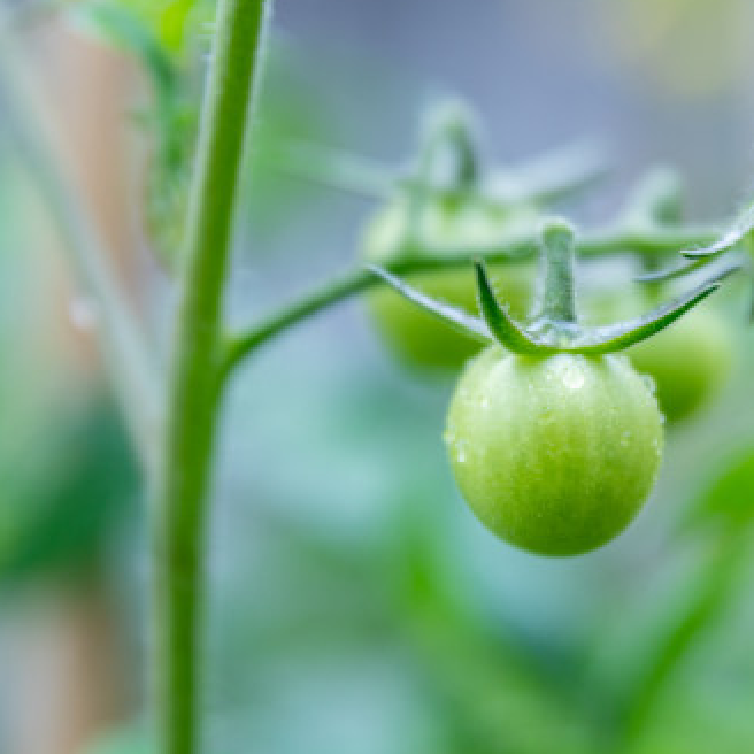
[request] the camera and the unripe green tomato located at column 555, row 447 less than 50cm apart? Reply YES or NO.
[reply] YES.
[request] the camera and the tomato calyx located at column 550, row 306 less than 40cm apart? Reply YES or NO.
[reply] YES.
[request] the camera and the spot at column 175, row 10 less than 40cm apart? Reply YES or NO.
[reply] YES.
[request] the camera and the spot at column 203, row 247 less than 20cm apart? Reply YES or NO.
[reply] NO.
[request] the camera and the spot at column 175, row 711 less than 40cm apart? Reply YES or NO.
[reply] YES.
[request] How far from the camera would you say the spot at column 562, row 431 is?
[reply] 23.1cm.
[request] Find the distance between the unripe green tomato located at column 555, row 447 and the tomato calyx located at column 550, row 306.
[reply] 1.4cm.
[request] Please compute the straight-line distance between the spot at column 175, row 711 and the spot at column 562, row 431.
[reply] 6.0cm.
